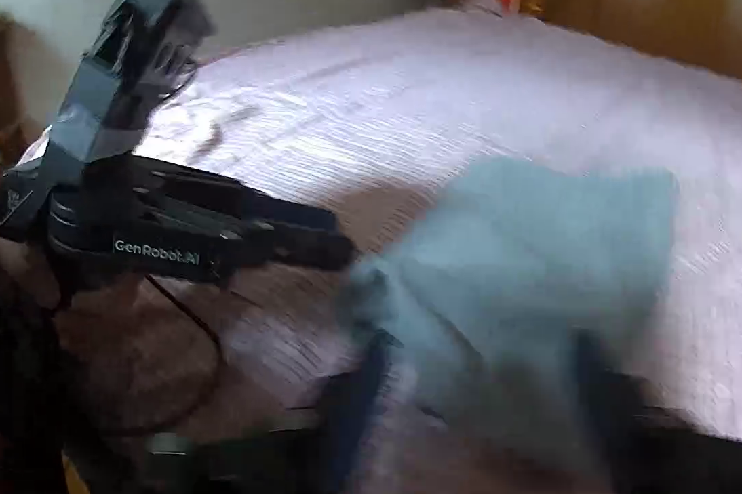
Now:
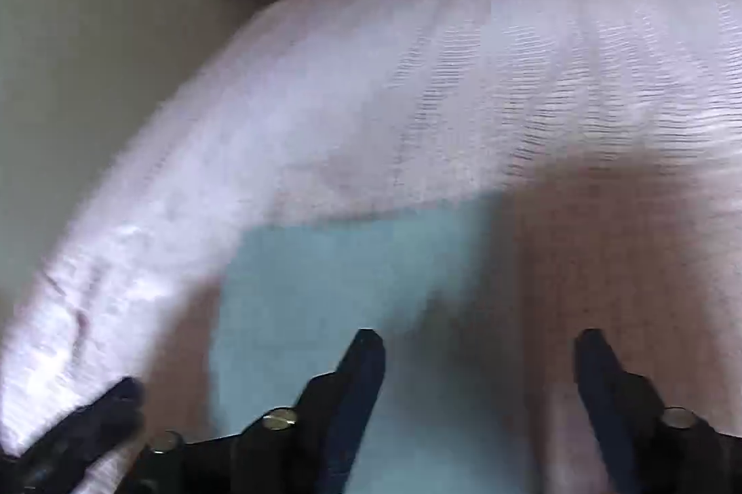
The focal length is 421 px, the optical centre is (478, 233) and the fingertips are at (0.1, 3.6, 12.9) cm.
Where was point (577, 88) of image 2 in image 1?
[707, 209]
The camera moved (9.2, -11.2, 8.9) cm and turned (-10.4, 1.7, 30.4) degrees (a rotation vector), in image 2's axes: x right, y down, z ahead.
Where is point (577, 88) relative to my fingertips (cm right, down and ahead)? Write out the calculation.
Match in image 1: (707, 209)
Lens distortion: too large to triangulate
Estimated depth ≈ 31.4 cm
Right of the camera ≈ 7.9 cm
Down from the camera ≈ -11.6 cm
Offset = (right, down, depth) - fingertips = (7.9, -11.6, 31.4) - (0.1, 3.6, 12.9) = (7.8, -15.2, 18.5) cm
Is that point where the fingertips would close? no
